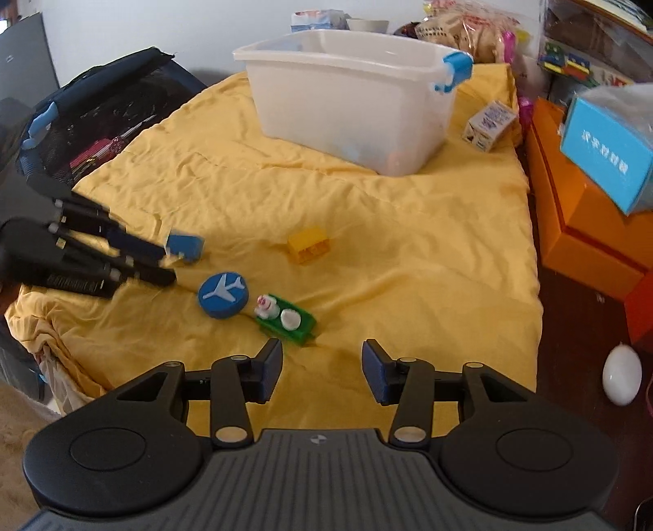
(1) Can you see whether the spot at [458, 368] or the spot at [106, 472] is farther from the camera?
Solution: In terms of distance to the camera, between the spot at [458, 368] and the spot at [106, 472] the larger belongs to the spot at [458, 368].
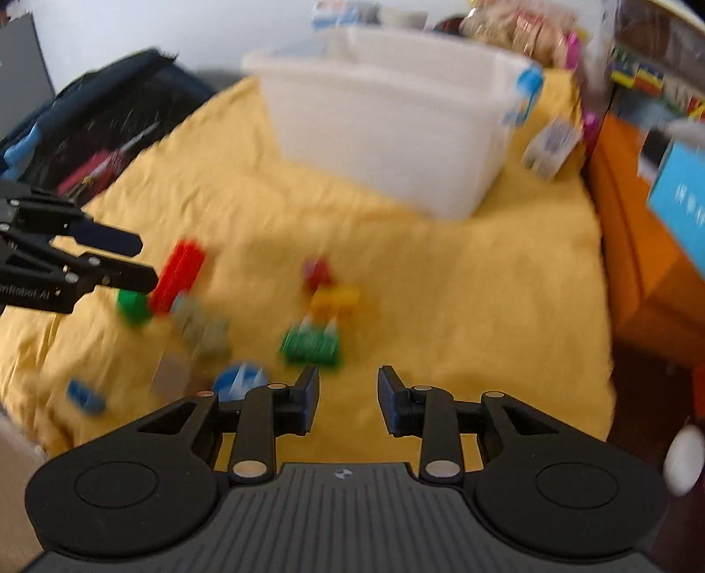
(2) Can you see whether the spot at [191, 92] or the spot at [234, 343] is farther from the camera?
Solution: In terms of distance to the camera, between the spot at [191, 92] and the spot at [234, 343] the larger belongs to the spot at [191, 92].
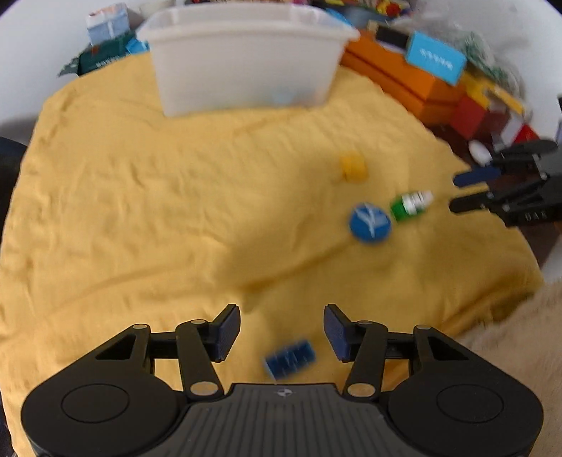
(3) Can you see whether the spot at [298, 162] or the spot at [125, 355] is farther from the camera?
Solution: In terms of distance to the camera, between the spot at [298, 162] and the spot at [125, 355] the larger belongs to the spot at [298, 162].
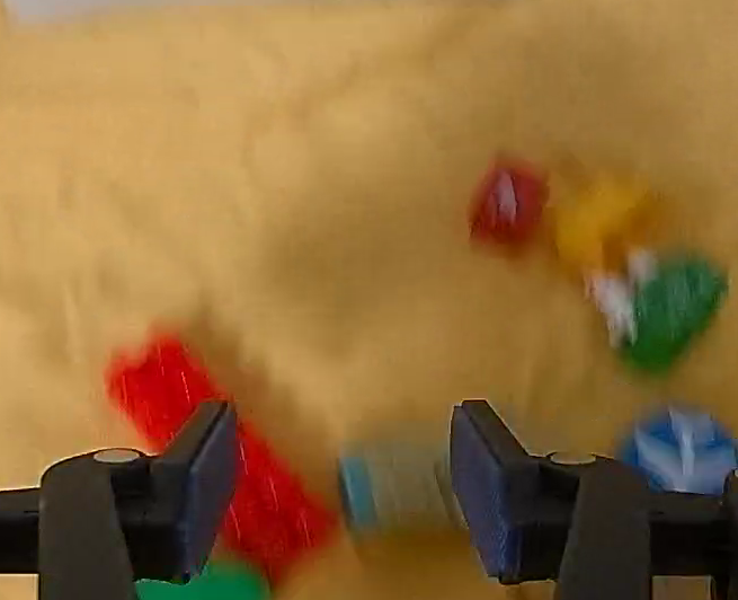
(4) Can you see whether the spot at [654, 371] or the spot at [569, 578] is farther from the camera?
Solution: In terms of distance to the camera, between the spot at [654, 371] and the spot at [569, 578] the larger belongs to the spot at [654, 371].
